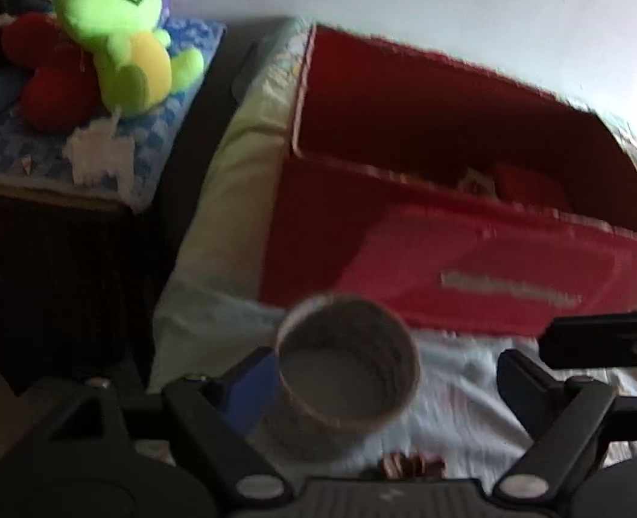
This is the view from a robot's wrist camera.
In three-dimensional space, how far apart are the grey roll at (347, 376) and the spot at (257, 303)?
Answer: It's about 7.8 centimeters.
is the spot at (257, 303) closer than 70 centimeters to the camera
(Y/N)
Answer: Y
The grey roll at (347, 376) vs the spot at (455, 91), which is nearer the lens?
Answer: The grey roll at (347, 376) is closer.
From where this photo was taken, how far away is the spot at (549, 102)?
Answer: Approximately 36.5 centimeters.
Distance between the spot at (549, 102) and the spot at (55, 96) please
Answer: Around 48.3 centimeters, point to point.
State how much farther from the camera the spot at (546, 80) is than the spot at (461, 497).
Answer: 66.6 centimeters more distance.
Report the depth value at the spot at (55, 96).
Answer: The spot at (55, 96) sits about 37.0 centimeters away.
